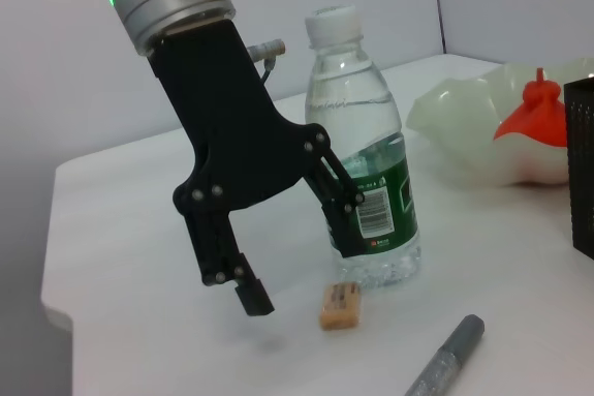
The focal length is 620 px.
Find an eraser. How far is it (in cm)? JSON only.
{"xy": [340, 306], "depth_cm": 37.4}
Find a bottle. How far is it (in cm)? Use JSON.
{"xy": [362, 189], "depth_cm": 37.9}
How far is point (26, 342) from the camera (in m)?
0.896
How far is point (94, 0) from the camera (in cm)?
80.7
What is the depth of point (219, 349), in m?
0.376
